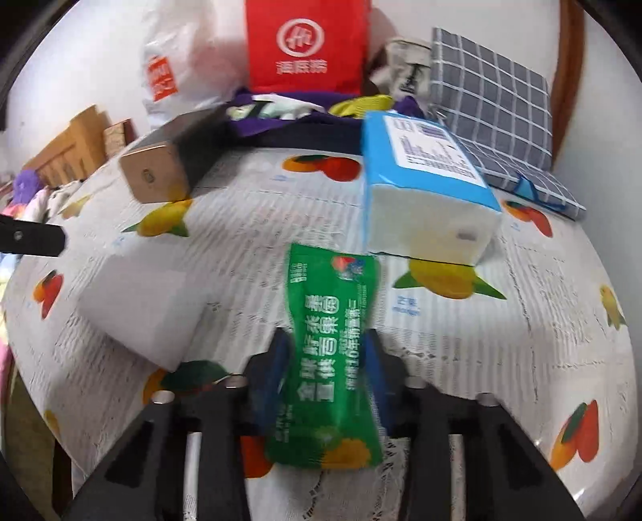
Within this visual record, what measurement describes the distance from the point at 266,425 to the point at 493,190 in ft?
1.040

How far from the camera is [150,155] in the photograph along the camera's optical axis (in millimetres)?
168

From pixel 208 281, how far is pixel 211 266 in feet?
0.043

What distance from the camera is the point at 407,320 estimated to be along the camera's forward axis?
0.134 m

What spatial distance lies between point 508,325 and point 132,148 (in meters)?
0.367

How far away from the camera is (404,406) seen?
2.69 inches

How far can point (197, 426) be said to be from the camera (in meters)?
0.061

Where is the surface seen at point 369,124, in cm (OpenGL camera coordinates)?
(3.8, 13.1, -18.8)

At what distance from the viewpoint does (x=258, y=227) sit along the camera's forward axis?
18.2 cm

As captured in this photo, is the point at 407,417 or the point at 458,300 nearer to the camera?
the point at 407,417

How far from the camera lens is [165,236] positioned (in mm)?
176

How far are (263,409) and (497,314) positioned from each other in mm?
152

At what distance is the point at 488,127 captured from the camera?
293 millimetres

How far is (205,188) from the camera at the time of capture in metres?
0.220

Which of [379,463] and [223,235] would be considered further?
[223,235]

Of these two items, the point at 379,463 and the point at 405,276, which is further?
the point at 405,276

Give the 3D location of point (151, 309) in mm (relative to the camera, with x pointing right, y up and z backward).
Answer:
(-88, -19, -100)
